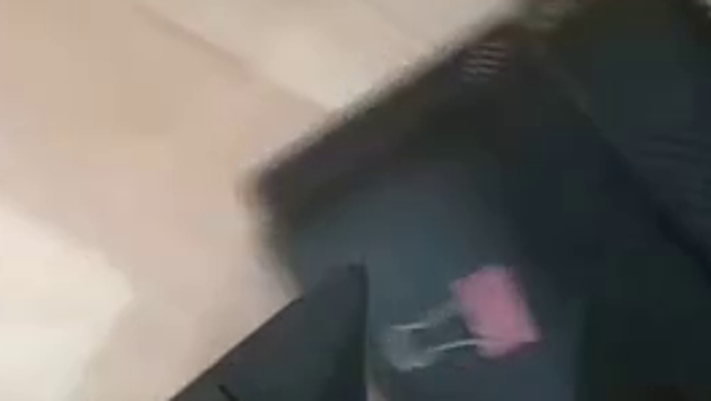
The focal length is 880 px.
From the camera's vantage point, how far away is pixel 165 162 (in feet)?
0.574

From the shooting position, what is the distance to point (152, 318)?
0.167m

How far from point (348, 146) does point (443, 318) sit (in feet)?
0.125

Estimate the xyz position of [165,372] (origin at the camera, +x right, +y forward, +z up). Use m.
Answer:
(-0.035, 0.164, -0.032)

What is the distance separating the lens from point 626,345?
85 millimetres

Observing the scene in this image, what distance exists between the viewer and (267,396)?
72 mm

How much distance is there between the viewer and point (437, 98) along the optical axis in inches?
6.83

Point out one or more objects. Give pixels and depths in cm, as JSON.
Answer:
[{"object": "small pink binder clip", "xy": [467, 321], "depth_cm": 16.5}]

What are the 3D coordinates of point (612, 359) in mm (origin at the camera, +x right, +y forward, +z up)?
(26, 88, -16)

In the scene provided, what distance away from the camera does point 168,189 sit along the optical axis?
6.83 inches

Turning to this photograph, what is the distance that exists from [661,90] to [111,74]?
0.110 meters

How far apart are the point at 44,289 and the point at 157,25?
58 millimetres

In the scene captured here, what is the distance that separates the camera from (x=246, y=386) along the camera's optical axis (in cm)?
7.3

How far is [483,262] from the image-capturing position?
0.167 m

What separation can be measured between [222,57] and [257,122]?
0.016 metres
